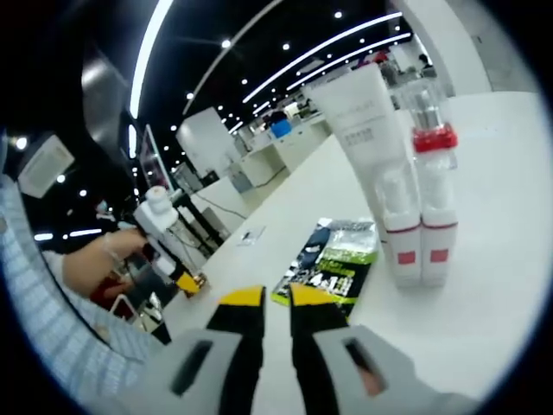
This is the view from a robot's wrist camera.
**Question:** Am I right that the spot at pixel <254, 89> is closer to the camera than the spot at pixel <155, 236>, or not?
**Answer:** no

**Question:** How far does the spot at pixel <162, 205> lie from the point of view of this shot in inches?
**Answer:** 10.2

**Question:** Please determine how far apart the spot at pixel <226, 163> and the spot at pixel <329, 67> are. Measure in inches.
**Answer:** 169.4

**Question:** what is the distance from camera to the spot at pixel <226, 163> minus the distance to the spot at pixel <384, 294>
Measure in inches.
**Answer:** 151.4

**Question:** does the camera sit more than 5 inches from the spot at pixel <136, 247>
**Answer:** yes

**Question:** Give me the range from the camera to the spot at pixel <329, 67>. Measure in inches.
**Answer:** 164.7

